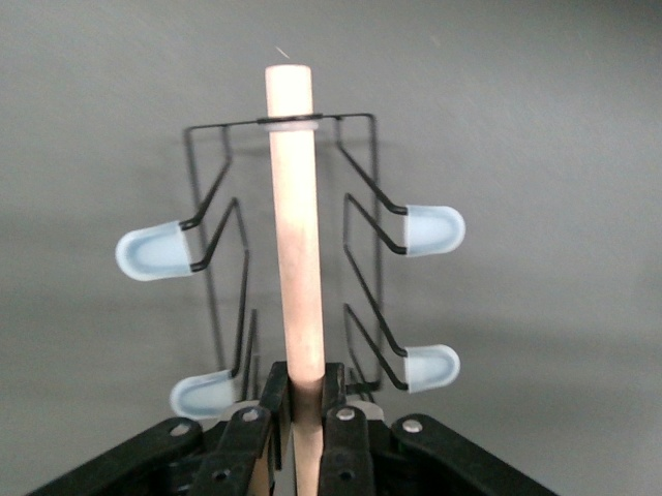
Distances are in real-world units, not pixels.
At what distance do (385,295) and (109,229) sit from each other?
0.25m

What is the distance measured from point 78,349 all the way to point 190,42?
0.939ft

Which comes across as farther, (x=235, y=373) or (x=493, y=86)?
(x=493, y=86)

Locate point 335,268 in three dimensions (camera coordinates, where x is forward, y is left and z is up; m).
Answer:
(0.376, -0.001, -0.015)

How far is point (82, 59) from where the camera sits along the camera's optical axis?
30.8 centimetres

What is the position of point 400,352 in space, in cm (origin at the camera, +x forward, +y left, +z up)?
(19.0, -3.2, -4.8)

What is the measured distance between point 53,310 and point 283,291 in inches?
12.57

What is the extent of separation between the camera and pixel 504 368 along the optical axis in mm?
427

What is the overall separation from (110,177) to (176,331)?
147 mm

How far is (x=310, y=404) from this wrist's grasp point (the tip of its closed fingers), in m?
0.02

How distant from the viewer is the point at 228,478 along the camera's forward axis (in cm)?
8.5

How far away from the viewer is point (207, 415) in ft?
0.53

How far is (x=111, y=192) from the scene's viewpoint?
1.097 feet

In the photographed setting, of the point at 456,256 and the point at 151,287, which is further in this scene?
the point at 456,256

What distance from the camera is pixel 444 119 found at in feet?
1.16

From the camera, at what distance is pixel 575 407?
453 millimetres

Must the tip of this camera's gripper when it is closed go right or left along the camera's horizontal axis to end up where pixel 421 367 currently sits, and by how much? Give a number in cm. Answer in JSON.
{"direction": "right", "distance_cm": 4.9}

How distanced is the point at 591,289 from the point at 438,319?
0.17 m

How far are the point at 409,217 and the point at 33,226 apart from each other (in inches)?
13.12

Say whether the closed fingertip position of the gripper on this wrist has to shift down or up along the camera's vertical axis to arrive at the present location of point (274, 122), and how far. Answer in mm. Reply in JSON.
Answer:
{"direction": "up", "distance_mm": 100}

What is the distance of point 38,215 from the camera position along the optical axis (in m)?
0.33

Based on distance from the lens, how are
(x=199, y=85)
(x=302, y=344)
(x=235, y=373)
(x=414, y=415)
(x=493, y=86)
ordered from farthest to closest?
1. (x=493, y=86)
2. (x=199, y=85)
3. (x=235, y=373)
4. (x=302, y=344)
5. (x=414, y=415)

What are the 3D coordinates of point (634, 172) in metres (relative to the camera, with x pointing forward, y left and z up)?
(0.390, -0.295, 0.079)

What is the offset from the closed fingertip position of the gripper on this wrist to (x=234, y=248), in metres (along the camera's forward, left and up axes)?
(0.195, 0.079, 0.066)

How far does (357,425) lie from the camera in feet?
0.37

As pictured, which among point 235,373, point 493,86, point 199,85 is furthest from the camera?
point 493,86

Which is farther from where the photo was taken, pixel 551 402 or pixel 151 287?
pixel 551 402
